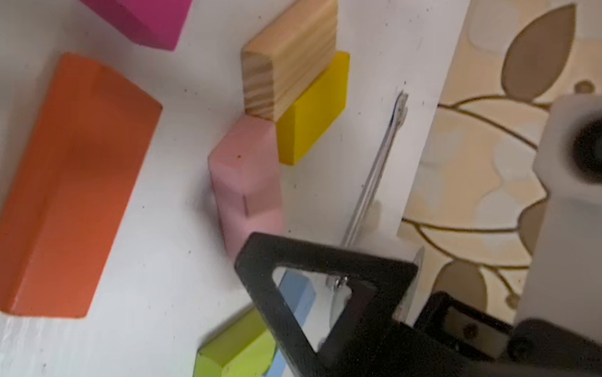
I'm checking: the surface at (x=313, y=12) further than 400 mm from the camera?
No.
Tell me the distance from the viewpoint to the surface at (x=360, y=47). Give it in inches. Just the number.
12.4
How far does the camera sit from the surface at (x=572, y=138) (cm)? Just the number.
21.3
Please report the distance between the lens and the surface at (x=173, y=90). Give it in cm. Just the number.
15.3
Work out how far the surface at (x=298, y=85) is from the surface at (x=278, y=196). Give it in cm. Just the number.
4.6
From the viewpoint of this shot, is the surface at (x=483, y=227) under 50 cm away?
No.
